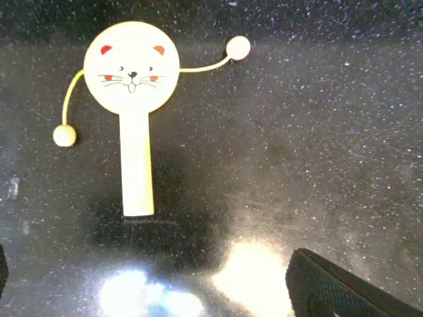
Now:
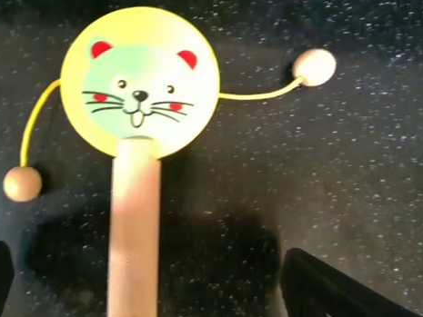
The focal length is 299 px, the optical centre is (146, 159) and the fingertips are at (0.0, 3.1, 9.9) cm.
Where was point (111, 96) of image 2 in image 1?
[115, 76]
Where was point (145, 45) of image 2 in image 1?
[132, 45]
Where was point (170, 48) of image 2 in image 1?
[148, 45]
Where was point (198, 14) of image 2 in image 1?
[164, 23]
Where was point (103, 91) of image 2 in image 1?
[109, 73]
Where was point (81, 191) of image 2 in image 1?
[100, 139]
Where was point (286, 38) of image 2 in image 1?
[221, 32]
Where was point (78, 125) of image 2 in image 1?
[96, 96]
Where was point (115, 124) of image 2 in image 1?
[118, 94]
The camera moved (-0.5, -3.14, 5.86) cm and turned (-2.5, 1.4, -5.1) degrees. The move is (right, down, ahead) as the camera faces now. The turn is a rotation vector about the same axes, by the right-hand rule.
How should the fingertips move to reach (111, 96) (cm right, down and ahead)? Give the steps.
In image 1: (115, 76)
Lens distortion: small
Without the rotation = (115, 76) rotated by (2.5, -1.4, 5.1) degrees = (115, 59)
Disparity in y = 59 - 96 = -37 px
Pixels from centre = 59 - 159 = -100 px
Depth = (focal length * move down - pixels from centre * move ahead) / disparity = (299 * (-3.14) - (-100) * 5.86) / (-37) = (-938.86 - (-586)) / (-37) = -352.86 / (-37) = 9.5 cm
Right of the camera = (x - centre x) * depth / focal length = (111 - 146) * 9.5 / 299 = -1.1 cm
Down from the camera = (y - centre y) * depth / focal length = (96 - 159) * 9.5 / 299 = -2.0 cm
Offset = (right, down, depth) - fingertips = (-1.1, -2.0, 9.5) - (0.0, 3.1, 9.9) = (-1.1, -5.1, -0.4) cm
If I closed now, would that point be between the fingertips? no
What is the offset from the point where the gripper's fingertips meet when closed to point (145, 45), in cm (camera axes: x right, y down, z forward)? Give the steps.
In image 1: (132, 45)
Lens distortion: small, but the shift is too small to rely on once the turn is undone
Depth: about 9.2 cm
Right of the camera = (x - centre x) * depth / focal length = (145 - 146) * 9.2 / 299 = 0.0 cm
Down from the camera = (y - centre y) * depth / focal length = (45 - 159) * 9.2 / 299 = -3.5 cm
Offset = (right, down, depth) - fingertips = (0.0, -3.5, 9.2) - (0.0, 3.1, 9.9) = (0.0, -6.6, -0.7) cm
If I closed now, would that point be between the fingertips? no
